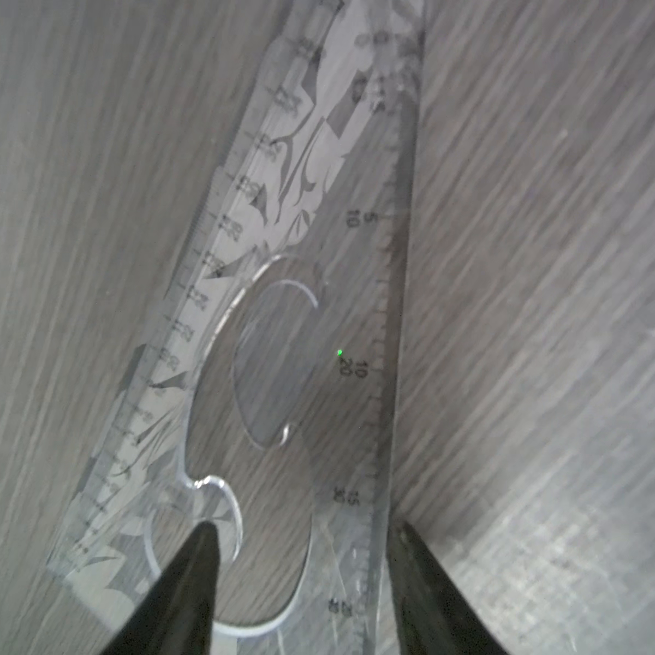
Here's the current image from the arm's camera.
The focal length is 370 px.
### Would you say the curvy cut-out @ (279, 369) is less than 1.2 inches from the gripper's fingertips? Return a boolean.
False

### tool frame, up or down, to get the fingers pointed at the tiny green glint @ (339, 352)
Up

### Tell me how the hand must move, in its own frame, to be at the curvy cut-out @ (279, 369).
0.4 inches left / 1.3 inches up / 0.9 inches forward

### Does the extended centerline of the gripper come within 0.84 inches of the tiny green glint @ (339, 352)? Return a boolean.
False

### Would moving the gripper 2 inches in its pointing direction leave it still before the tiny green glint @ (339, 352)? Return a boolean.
False

